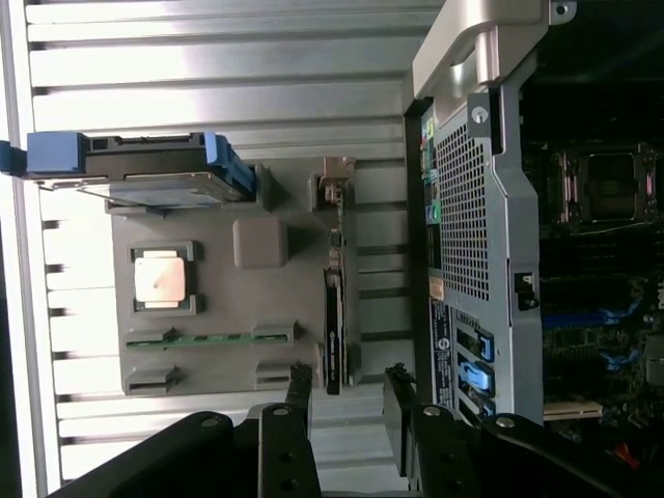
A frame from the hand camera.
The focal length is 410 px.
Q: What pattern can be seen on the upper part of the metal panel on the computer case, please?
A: A grid of small holes
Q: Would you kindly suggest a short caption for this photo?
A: Robot gripper above computer parts and an open PC case
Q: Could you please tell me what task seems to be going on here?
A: Assembling or disassembling a computer
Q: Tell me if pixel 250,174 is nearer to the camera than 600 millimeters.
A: Yes
